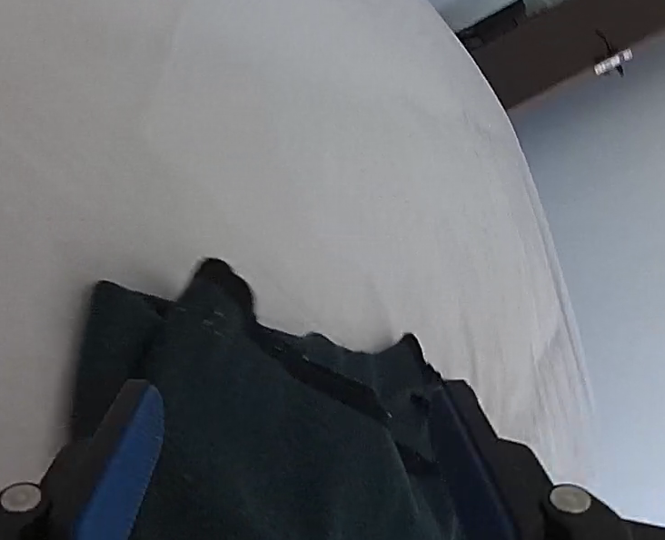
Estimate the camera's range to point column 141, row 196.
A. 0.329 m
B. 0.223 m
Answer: B
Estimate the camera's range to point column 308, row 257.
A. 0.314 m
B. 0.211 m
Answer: A
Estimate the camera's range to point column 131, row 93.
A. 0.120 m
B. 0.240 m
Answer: B
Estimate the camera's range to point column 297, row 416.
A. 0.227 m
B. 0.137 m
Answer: A
